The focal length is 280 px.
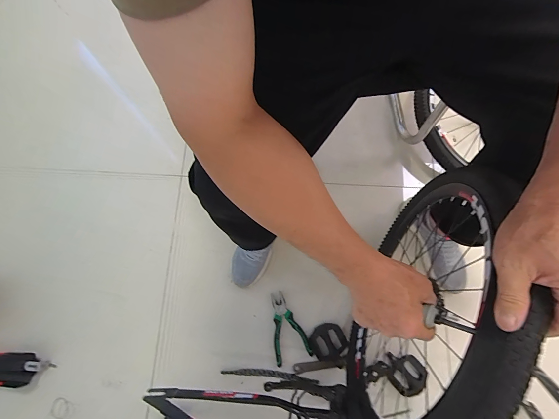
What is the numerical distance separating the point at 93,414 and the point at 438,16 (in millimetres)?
1102

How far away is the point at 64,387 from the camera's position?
0.730 m

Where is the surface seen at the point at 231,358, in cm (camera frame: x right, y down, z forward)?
(-13.3, 41.3, 77.0)

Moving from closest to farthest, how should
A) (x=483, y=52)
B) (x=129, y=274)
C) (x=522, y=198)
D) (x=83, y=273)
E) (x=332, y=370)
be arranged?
(x=522, y=198)
(x=483, y=52)
(x=332, y=370)
(x=83, y=273)
(x=129, y=274)

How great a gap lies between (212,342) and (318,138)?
657 mm

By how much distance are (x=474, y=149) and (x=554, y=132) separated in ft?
2.103

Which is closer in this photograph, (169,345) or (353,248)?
(353,248)

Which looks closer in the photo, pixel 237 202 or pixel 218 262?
pixel 237 202

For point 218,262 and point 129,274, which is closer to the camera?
point 218,262

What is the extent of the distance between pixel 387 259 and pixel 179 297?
0.626 metres

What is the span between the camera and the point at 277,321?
76.0 cm

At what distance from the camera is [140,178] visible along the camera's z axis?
1060mm

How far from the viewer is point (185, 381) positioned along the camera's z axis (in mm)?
715

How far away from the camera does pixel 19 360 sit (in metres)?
0.719

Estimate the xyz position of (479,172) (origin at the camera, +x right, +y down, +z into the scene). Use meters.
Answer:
(0.327, -0.060, 0.456)

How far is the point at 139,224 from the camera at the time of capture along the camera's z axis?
42.43 inches

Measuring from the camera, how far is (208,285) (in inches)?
31.44

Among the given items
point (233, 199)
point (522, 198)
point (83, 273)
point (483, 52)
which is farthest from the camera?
point (83, 273)

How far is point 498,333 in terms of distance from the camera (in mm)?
281

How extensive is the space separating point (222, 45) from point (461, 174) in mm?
494

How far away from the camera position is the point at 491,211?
376 millimetres

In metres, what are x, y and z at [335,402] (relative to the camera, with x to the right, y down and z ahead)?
(0.118, 0.405, 0.585)

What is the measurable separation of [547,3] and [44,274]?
1.288m
